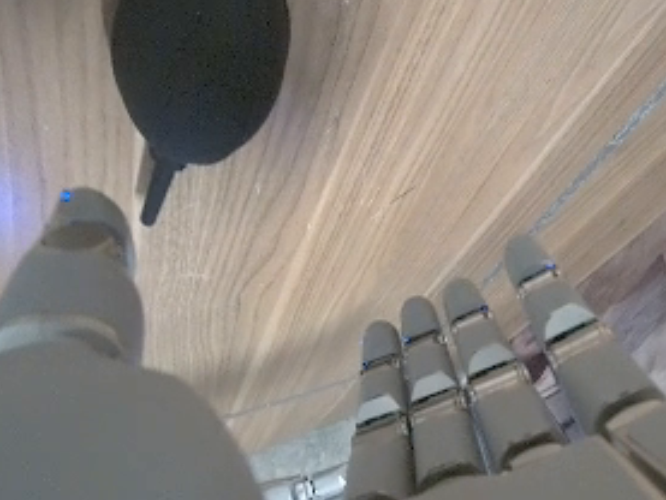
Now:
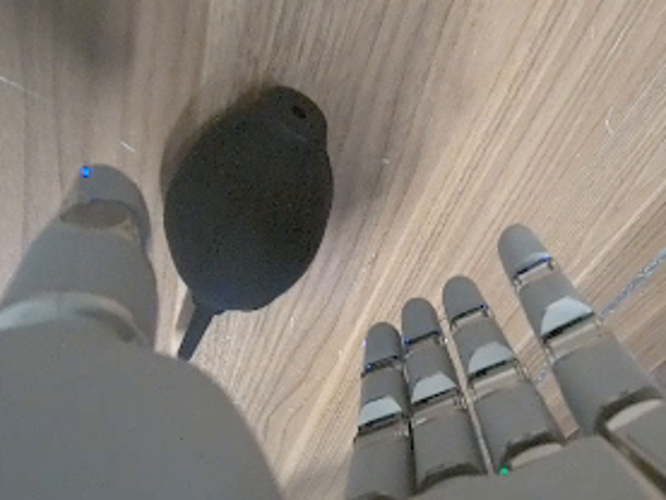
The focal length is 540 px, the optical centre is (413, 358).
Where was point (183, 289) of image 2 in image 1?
[141, 142]
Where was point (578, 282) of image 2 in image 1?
[548, 149]
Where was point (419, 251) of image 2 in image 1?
[385, 109]
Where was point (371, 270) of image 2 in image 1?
[336, 130]
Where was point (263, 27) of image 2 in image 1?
out of view
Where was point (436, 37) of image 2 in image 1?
out of view
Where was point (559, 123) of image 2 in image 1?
out of view
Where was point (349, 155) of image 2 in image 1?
out of view
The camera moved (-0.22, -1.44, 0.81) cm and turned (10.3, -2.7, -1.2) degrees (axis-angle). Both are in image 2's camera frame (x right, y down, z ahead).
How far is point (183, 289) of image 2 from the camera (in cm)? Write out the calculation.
Same point in image 1: (141, 142)
Lens distortion: small, but non-square pixels can throw off triangulation
Depth by eye ≈ 24.7 cm
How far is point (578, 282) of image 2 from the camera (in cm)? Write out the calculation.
Same point in image 1: (548, 149)
Lens distortion: small, but non-square pixels can throw off triangulation
Depth by eye ≈ 40.6 cm
